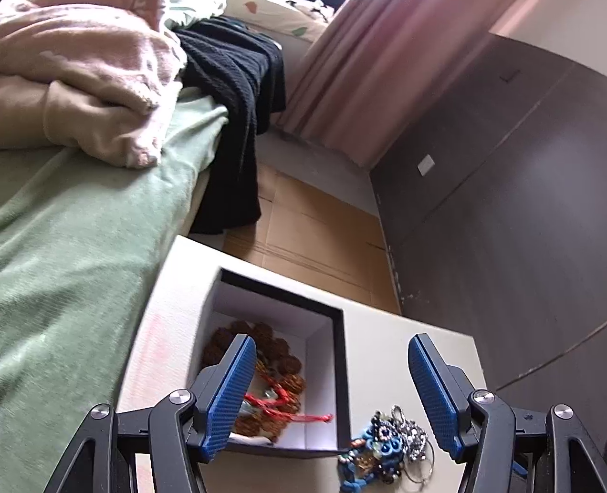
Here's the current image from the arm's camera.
more distant of the white table at <394, 350> / the wood floor at <313, 235>:
the wood floor
the spot at pixel <220, 199> camera depth:
0.73 m
the spot at pixel <301, 239> z distance from camera:
1.06 m
farthest of the spot at pixel <218, 28> and the spot at pixel <372, 121>:
the spot at pixel <372, 121>
range offset the spot at pixel <517, 231> behind the spot at pixel <320, 378>:
0.49 m
the spot at pixel <571, 288> range from camera:
0.49 m
